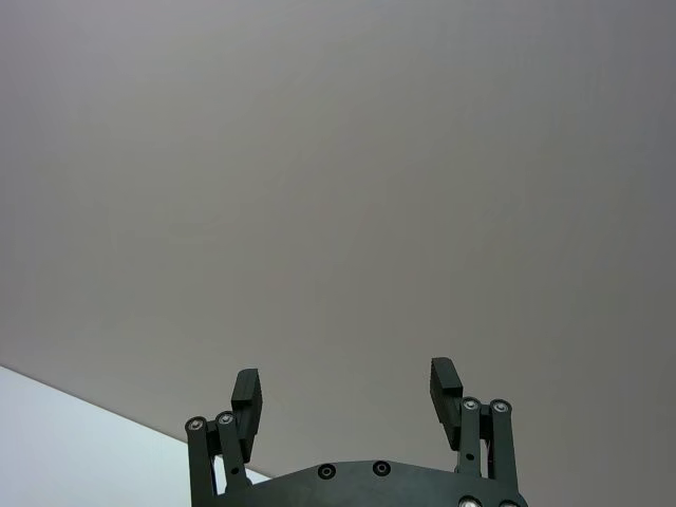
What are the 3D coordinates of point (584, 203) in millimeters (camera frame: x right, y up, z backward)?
(165, 34, -275)

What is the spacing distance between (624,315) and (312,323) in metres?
0.246

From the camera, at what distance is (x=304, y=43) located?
347 mm

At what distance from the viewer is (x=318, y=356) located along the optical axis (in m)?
0.396

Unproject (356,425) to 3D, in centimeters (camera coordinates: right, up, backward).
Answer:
(1.9, -16.1, -39.0)

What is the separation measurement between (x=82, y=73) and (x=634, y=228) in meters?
0.556

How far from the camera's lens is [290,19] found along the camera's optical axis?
348 millimetres

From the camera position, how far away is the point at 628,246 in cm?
26.8

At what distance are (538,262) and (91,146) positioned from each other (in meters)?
0.491

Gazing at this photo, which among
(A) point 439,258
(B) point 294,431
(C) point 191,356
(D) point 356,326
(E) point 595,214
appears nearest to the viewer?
(E) point 595,214

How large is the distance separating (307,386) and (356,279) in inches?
4.93

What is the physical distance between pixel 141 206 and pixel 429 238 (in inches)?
12.93

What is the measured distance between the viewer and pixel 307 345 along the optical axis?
0.399m

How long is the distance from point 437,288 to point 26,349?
64.9cm

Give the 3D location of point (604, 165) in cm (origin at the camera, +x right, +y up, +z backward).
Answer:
(17.3, 5.7, -26.7)

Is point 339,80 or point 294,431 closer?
point 339,80

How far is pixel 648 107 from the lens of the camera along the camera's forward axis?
25.2 centimetres

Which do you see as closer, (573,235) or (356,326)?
(573,235)

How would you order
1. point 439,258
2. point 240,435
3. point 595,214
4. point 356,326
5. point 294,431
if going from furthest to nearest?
point 294,431 > point 356,326 > point 439,258 > point 595,214 > point 240,435

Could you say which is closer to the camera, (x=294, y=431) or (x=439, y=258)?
(x=439, y=258)

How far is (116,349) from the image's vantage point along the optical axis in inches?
21.03

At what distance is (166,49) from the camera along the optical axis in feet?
1.350

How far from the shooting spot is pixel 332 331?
38.4 cm
